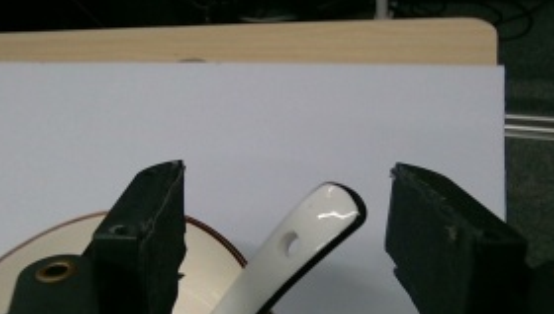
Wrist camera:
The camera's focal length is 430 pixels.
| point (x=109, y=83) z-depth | 35.4 centimetres. |
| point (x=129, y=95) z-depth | 33.4 centimetres. |
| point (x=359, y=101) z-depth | 27.6 centimetres. |
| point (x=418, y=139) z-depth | 24.4 centimetres. |
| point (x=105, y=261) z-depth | 6.7 centimetres. |
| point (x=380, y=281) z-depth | 19.0 centimetres. |
